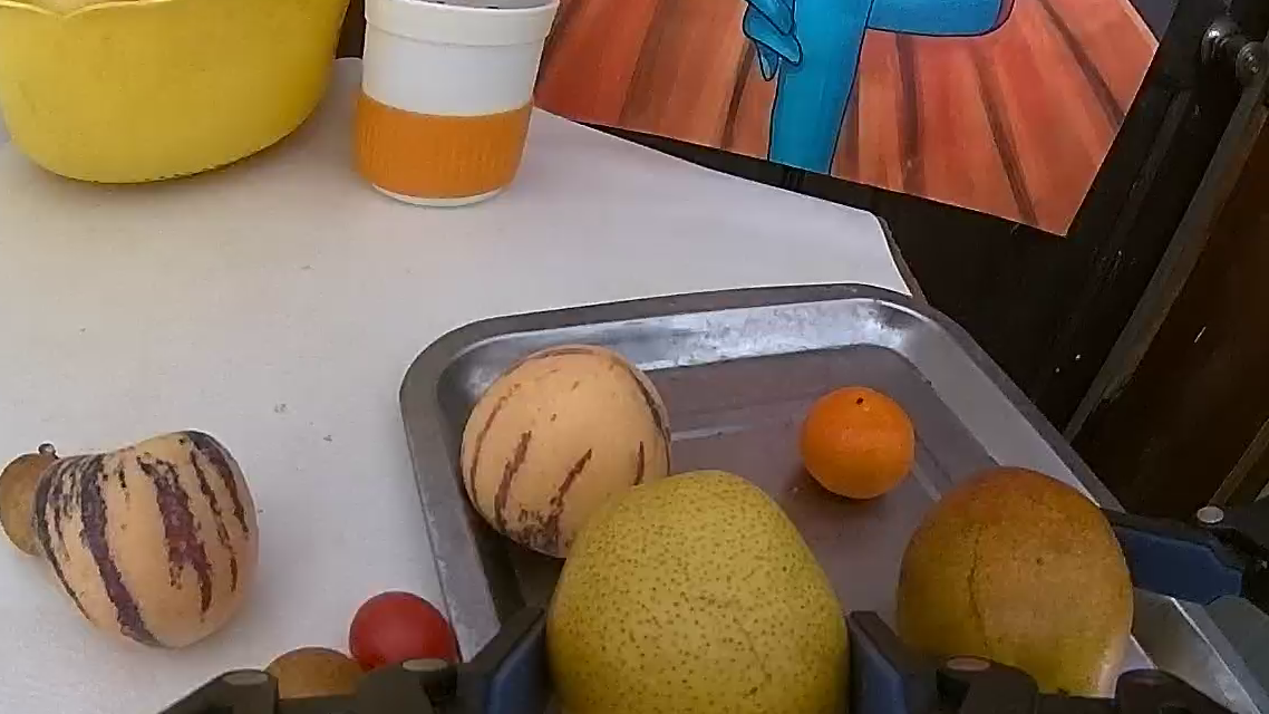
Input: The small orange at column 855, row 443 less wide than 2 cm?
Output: nope
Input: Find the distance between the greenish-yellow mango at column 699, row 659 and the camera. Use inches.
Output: 4.6 in
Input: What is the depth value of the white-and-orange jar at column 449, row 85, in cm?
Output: 29.6 cm
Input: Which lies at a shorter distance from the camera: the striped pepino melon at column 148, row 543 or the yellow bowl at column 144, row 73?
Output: the striped pepino melon
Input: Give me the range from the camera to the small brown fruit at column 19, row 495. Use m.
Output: 0.147 m
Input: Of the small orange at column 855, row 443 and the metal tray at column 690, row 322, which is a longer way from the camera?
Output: the metal tray
